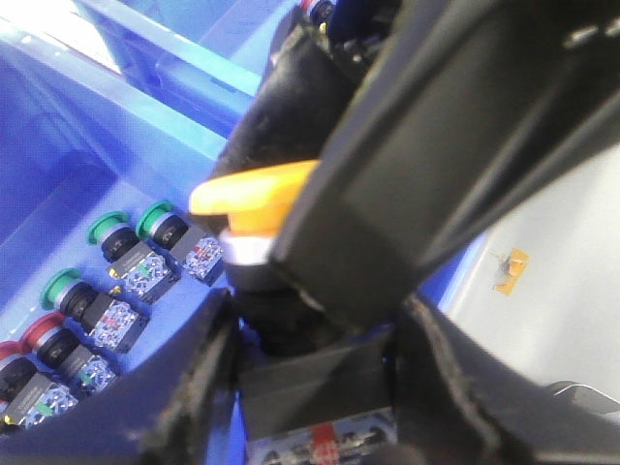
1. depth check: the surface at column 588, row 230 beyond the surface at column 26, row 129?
Yes.
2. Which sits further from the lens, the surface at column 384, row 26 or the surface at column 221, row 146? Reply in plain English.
Between the surface at column 221, row 146 and the surface at column 384, row 26, the one lying at greater depth is the surface at column 221, row 146.
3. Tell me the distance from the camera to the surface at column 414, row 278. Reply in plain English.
From the viewpoint of this photo, the surface at column 414, row 278 is 7.6 cm away.
